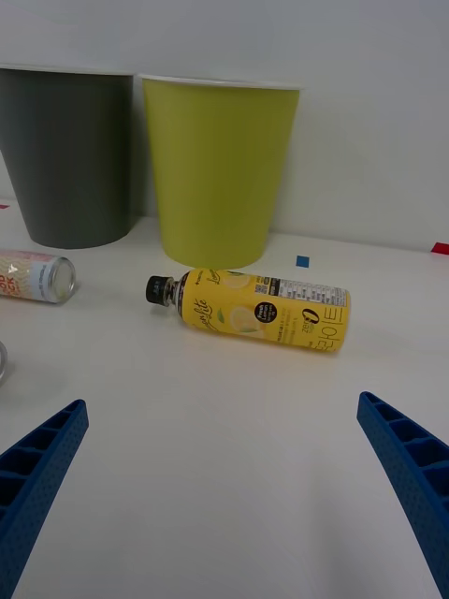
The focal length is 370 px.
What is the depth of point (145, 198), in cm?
65.1
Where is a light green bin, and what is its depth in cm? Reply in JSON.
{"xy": [217, 168], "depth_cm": 42.8}
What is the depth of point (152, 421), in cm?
29.1
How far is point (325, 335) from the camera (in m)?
0.345
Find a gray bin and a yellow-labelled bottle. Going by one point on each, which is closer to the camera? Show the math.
Gray bin: pixel (66, 154), depth ~ 46.0 cm
Yellow-labelled bottle: pixel (253, 309), depth ~ 35.1 cm
Comparison: 35.1 < 46.0
Closer: yellow-labelled bottle
